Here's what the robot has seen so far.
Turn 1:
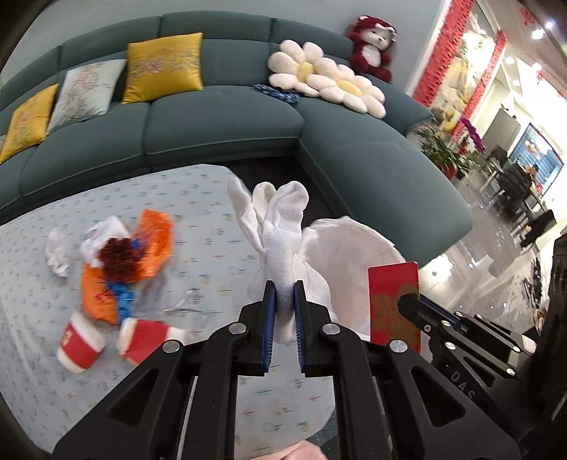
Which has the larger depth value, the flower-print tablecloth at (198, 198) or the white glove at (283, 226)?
the flower-print tablecloth
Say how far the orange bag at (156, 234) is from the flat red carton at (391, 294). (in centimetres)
35.1 cm
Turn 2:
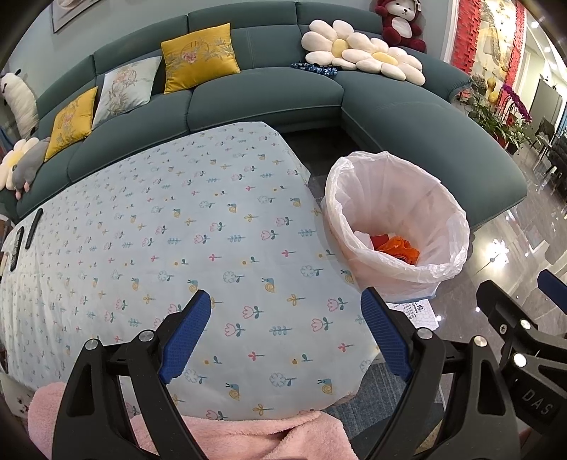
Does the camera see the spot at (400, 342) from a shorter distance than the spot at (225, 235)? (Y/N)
Y
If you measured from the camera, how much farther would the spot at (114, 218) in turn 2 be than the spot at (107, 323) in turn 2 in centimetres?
11.7 cm
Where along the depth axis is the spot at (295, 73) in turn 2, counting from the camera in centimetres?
86.8 cm
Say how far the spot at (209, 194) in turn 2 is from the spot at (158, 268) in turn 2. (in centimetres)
14.6 cm
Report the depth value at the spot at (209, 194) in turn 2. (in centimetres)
34.7 cm
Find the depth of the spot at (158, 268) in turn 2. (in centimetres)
26.9 cm
